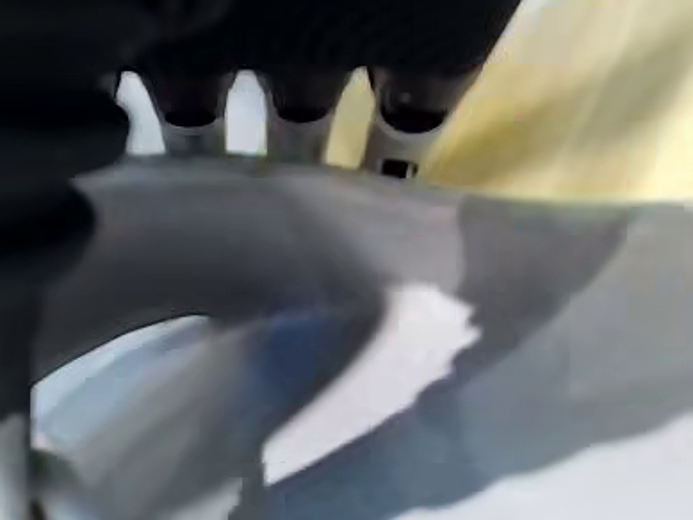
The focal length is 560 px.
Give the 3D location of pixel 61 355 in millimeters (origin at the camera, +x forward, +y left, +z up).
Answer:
(110, 60, -19)

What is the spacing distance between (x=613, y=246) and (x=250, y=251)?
108mm

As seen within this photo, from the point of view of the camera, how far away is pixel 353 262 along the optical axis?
0.472 ft

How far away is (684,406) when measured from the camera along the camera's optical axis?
0.145 metres

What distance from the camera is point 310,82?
4.18 inches

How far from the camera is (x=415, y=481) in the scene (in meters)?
0.130

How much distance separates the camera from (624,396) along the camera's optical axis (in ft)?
0.486

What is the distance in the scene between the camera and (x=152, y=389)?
5.65 inches

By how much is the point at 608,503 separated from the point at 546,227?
71 millimetres

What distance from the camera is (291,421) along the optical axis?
140mm

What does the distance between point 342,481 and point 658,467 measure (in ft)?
0.229

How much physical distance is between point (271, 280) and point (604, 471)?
88 mm

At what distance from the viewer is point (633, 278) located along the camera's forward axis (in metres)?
0.173

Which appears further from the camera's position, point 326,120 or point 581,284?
point 581,284

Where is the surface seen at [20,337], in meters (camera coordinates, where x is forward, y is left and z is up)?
(0.057, 0.036, -0.008)

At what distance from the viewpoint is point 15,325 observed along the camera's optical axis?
0.182 feet

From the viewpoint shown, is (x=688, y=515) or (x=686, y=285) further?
(x=686, y=285)

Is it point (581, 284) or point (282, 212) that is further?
point (581, 284)

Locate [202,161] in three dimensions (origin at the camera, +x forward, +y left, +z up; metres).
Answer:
(0.115, 0.029, 0.020)

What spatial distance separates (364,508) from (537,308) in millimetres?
76
